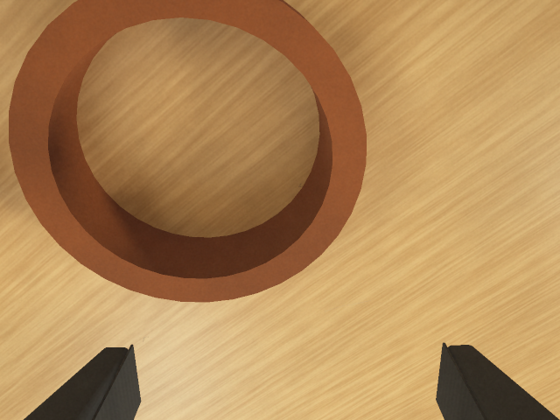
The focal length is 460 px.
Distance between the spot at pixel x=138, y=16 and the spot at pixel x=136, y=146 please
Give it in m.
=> 0.049 metres or so.
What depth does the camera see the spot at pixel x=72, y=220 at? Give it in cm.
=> The spot at pixel x=72, y=220 sits about 13.1 centimetres away.
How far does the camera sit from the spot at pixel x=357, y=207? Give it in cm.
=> It's 16.4 centimetres away.
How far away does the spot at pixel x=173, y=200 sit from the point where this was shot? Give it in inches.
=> Somewhere near 6.2 inches.
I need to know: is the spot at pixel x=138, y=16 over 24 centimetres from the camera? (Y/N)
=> N
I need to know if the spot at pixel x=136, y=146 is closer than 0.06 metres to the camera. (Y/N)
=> N
